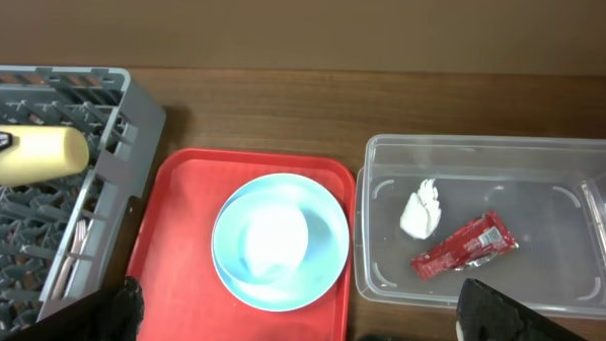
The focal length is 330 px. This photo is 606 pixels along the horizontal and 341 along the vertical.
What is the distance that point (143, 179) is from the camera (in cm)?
50.8

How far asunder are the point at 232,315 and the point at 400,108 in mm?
395

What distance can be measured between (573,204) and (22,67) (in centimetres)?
82.7

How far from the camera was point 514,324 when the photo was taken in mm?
71

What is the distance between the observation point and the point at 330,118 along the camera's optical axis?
53.4 cm

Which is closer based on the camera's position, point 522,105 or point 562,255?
point 562,255

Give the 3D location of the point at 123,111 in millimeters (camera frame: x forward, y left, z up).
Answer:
(460, 254, 84)

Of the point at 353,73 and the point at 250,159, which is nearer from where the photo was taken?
the point at 250,159

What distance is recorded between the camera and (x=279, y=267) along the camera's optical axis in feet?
1.447

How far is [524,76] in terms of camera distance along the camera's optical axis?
0.535m

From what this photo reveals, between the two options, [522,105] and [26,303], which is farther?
[522,105]

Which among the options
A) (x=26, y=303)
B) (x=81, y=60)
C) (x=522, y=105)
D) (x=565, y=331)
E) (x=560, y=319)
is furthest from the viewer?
(x=81, y=60)

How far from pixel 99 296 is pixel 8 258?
1.809 ft

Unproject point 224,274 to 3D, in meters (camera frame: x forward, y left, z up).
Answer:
(0.434, 0.104, -0.138)

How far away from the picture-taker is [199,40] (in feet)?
1.769

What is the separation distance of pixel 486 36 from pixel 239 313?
516 millimetres

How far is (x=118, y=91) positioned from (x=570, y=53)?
27.05 inches

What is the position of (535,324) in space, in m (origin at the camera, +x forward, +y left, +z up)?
(0.067, -0.048, -0.031)

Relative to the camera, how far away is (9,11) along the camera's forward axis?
1.725ft

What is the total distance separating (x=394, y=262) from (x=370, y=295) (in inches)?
2.13

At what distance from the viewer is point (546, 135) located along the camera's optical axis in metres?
0.490

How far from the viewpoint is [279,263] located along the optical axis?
0.443m

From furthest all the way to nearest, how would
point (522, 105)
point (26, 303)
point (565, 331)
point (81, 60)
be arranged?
point (81, 60)
point (522, 105)
point (26, 303)
point (565, 331)
